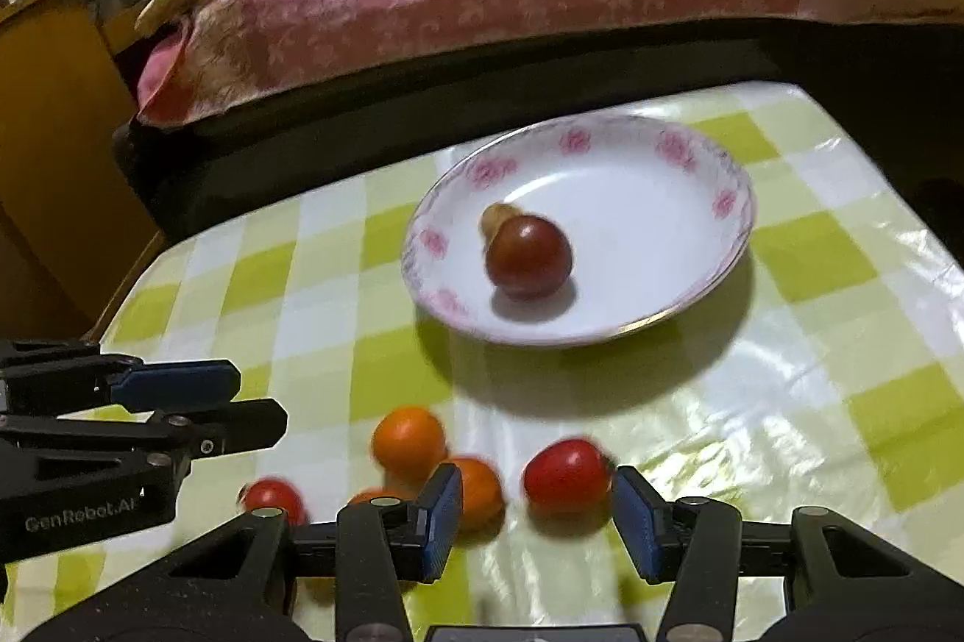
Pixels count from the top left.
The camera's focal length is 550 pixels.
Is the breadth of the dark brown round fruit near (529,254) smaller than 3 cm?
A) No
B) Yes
A) No
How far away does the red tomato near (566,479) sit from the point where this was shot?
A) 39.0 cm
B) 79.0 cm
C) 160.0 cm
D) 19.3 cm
D) 19.3 cm
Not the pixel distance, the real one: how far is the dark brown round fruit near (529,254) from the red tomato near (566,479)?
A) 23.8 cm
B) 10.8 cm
B) 10.8 cm
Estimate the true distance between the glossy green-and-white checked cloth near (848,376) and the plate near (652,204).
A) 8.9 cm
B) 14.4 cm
B) 14.4 cm
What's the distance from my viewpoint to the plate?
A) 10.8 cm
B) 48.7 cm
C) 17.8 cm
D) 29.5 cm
D) 29.5 cm
